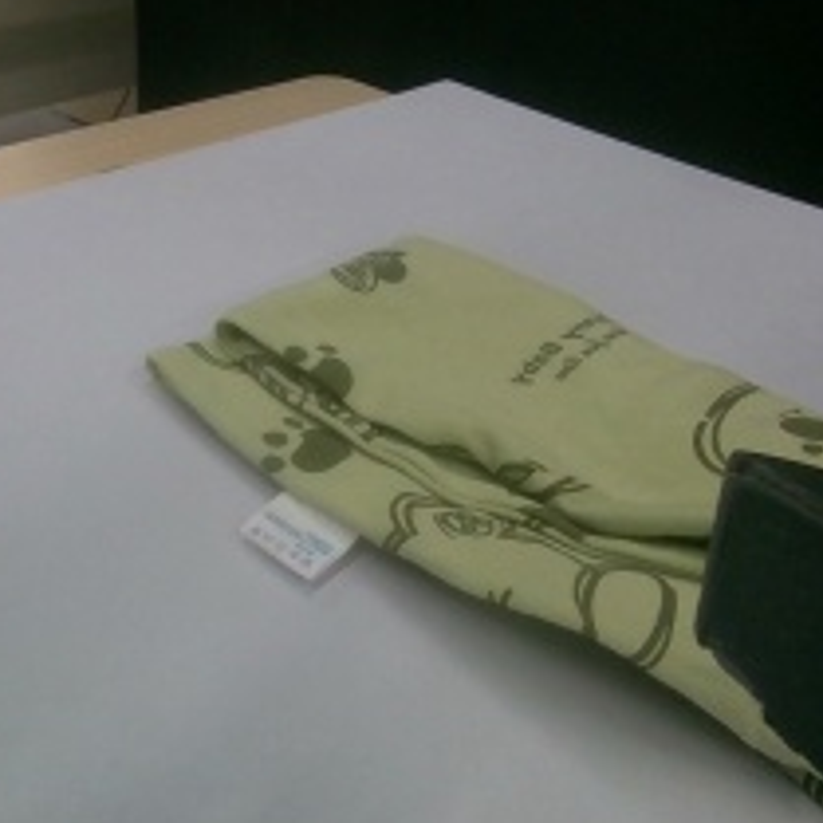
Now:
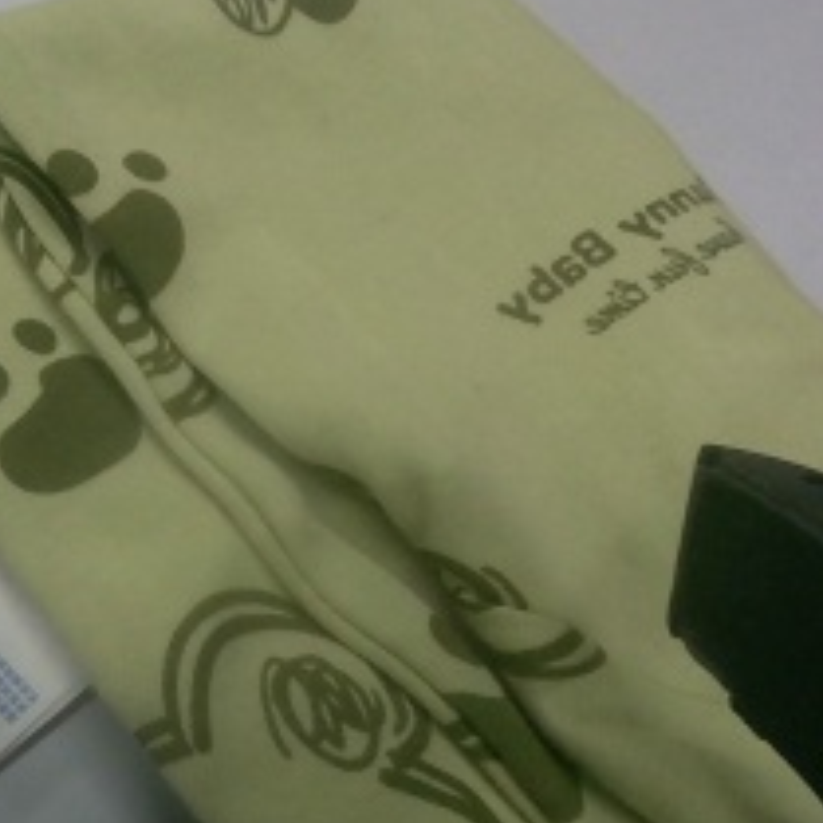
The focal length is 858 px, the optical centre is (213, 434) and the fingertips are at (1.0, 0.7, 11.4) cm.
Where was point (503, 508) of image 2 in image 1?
[529, 443]
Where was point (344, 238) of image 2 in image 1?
[427, 363]
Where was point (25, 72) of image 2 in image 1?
[265, 321]
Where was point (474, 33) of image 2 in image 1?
[468, 275]
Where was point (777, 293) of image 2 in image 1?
[646, 349]
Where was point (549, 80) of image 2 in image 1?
[511, 287]
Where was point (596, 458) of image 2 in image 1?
[572, 424]
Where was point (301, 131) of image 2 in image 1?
[395, 326]
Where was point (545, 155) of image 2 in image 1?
[517, 316]
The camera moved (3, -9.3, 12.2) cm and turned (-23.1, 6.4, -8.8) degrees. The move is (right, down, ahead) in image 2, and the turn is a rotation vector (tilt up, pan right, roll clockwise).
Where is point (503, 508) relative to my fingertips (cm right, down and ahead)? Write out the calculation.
Same point in image 1: (529, 443)
Lens distortion: small
Corrected for the turn = (529, 443) rotated by (23.1, -6.4, 8.8) degrees = (463, 131)
Parallax in y = 131 − 508 = -377 px
Pixels from centre = 131 − 434 = -303 px
Depth = (focal length × move down − pixels from centre × move ahead) ÷ parallax = (858 × (-9.3) − (-303) × 12.2) ÷ (-377) = (-7979.4 − (-3696.6)) ÷ (-377) = -4282.8 ÷ (-377) = 11.4 cm
Right of the camera = (x − centre x) × depth ÷ focal length = (503 − 213) × 11.4 ÷ 858 = 3.9 cm
Down from the camera = (y − centre y) × depth ÷ focal length = (508 − 434) × 11.4 ÷ 858 = 1.0 cm
Offset = (right, down, depth) − fingertips = (3.9, 1.0, 11.4) − (1.0, 0.7, 11.4) = (2.9, 0.3, 0.0) cm
If I closed now, would that point be between the fingertips? maybe
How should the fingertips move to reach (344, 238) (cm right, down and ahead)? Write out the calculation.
Same point in image 1: (427, 363)
Lens distortion: small
Corrected for the turn = (427, 363) rotated by (23.1, -6.4, 8.8) degrees = (383, 20)
Parallax in y = 20 − 238 = -218 px
Pixels from centre = 20 − 434 = -414 px
Depth = (focal length × move down − pixels from centre × move ahead) ÷ parallax = (858 × (-9.3) − (-414) × 12.2) ÷ (-218) = (-7979.4 − (-5050.8)) ÷ (-218) = -2928.6 ÷ (-218) = 13.4 cm
Right of the camera = (x − centre x) × depth ÷ focal length = (344 − 213) × 13.4 ÷ 858 = 2.0 cm
Down from the camera = (y − centre y) × depth ÷ focal length = (238 − 434) × 13.4 ÷ 858 = -3.1 cm
Offset = (right, down, depth) − fingertips = (2.0, -3.1, 13.4) − (1.0, 0.7, 11.4) = (1.0, -3.8, 2.0) cm
If I closed now, would that point be between the fingertips? no
